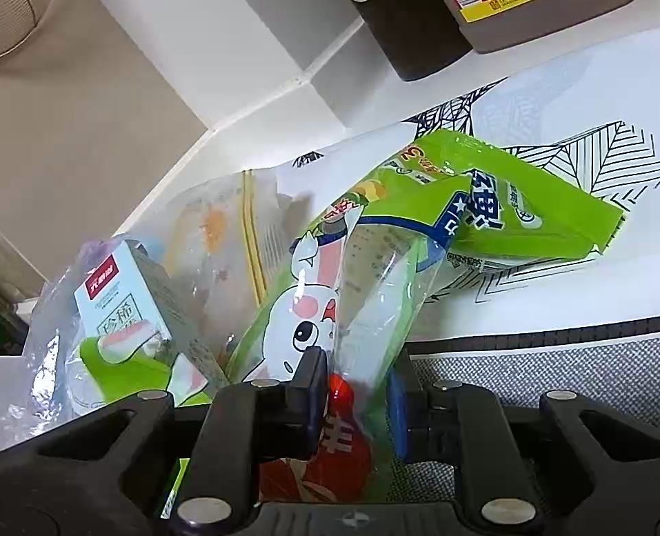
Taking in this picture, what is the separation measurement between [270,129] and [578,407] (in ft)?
1.330

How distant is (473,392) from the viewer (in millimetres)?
94

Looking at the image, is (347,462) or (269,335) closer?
(347,462)

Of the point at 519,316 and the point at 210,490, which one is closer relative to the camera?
the point at 210,490

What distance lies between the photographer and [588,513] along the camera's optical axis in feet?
0.176

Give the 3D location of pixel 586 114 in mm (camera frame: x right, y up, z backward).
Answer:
(96, 57, -172)

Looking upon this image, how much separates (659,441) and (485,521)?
3.3cm

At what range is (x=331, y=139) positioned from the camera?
1.380 feet

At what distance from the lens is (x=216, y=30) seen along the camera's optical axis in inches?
15.55

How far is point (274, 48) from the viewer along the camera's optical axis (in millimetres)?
388

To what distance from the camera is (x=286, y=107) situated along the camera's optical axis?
42.0cm

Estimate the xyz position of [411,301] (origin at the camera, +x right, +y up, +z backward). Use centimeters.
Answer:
(2.0, -0.9, -12.9)

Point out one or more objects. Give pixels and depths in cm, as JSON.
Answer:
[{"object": "green rabbit-print wrapper", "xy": [334, 290], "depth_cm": 14.3}]

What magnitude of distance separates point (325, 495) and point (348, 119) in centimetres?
34.6

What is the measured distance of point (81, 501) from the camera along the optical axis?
58mm

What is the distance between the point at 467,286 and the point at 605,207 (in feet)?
0.172

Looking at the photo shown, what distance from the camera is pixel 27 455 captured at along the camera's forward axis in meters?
0.067

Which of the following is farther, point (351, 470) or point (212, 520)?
point (351, 470)
